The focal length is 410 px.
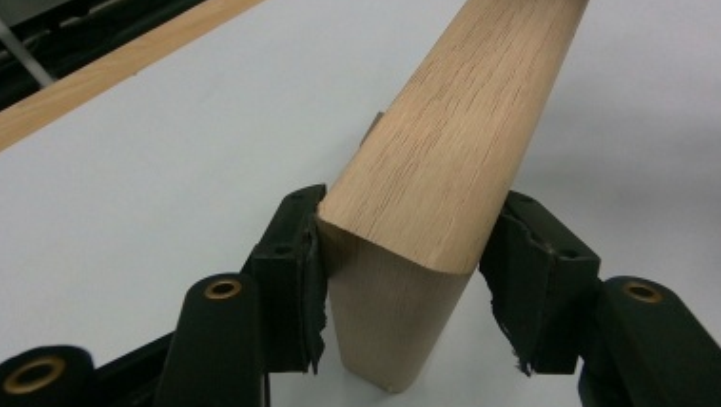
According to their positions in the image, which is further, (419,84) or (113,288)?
(113,288)

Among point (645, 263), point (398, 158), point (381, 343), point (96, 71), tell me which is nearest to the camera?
point (398, 158)

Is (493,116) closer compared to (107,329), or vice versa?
(493,116)

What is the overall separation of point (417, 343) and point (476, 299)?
93mm

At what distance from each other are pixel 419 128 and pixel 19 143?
13.28 inches

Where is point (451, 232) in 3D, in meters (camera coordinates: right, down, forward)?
(0.017, 0.006, 0.079)

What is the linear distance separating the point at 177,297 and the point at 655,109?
11.56 inches

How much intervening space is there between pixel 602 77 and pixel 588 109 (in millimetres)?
36

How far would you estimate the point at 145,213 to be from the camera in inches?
9.71

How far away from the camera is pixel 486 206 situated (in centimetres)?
8.3

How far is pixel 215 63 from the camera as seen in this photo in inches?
13.16

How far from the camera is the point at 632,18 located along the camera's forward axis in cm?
30.5

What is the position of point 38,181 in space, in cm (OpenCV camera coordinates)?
(-21.3, -1.4, 27.6)

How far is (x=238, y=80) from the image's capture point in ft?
1.037

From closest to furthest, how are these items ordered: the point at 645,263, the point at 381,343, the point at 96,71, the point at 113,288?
1. the point at 381,343
2. the point at 645,263
3. the point at 113,288
4. the point at 96,71

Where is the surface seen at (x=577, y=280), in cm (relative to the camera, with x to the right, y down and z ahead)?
(3.8, 1.4, 7.2)

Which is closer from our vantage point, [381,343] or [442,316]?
[442,316]

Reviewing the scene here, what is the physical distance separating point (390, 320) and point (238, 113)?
9.21 inches

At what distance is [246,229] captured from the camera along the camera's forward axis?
0.230m

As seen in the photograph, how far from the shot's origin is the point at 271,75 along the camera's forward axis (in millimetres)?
314

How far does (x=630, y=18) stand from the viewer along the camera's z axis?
0.305 metres

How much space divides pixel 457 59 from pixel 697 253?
170mm

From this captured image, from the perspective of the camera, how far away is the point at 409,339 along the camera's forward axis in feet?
0.335
